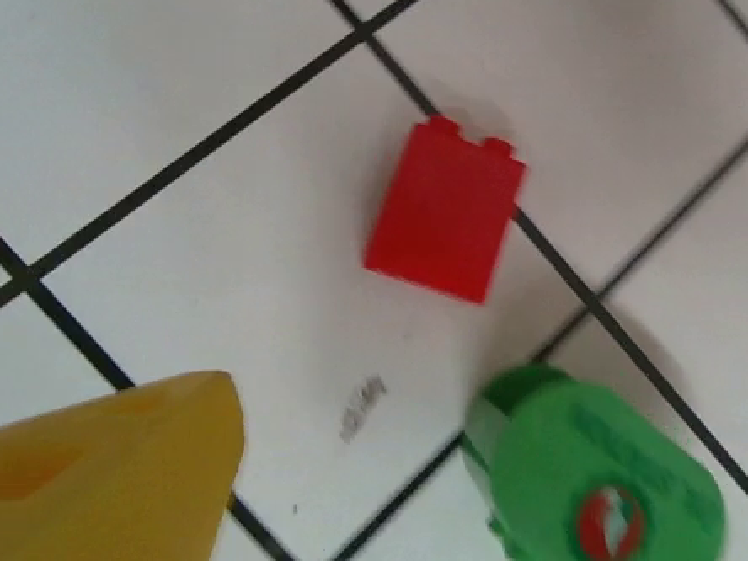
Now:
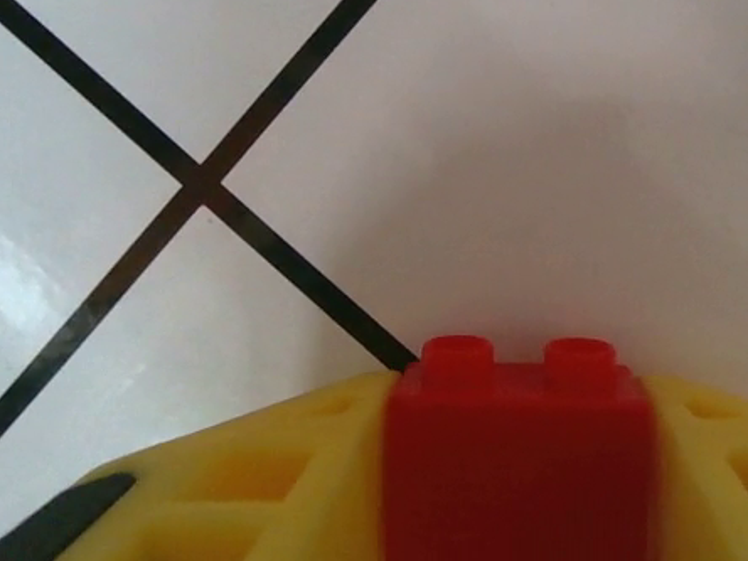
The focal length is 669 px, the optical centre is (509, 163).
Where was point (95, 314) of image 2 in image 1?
[291, 87]
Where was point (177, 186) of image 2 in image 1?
[350, 30]
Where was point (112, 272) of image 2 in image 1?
[305, 67]
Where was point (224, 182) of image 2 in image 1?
[376, 34]
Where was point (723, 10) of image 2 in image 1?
[620, 9]
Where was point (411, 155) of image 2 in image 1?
[473, 41]
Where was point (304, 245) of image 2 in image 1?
[413, 73]
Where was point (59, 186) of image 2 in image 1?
[283, 17]
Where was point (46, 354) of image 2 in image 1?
[258, 104]
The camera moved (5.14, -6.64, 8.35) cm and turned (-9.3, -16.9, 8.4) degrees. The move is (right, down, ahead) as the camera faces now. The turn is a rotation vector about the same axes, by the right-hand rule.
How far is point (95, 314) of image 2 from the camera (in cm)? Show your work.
Same point in image 1: (291, 87)
Lens distortion: small
With the camera's turn undone = (291, 87) rotated by (9.3, 16.9, -8.4) degrees = (476, -1)
Disparity in x = 476 - 95 = 381 px
Pixels from centre = 476 - 509 = -33 px
Depth = (focal length · move right - pixels from centre · move ahead) / disparity = (669 · 5.14 - (-33) · 8.35) / 381 = (3438.66 - (-275.55)) / 381 = 3714.21 / 381 = 9.7 cm
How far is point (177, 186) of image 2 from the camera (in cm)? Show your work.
Same point in image 1: (350, 30)
Lens distortion: small
With the camera's turn undone = (350, 30) rotated by (9.3, 16.9, -8.4) degrees = (522, -71)
Disparity in x = 522 - 177 = 345 px
Pixels from centre = 522 - 509 = 13 px
Depth = (focal length · move right - pixels from centre · move ahead) / disparity = (669 · 5.14 - 13 · 8.35) / 345 = (3438.66 - 108.55) / 345 = 3330.11 / 345 = 9.7 cm
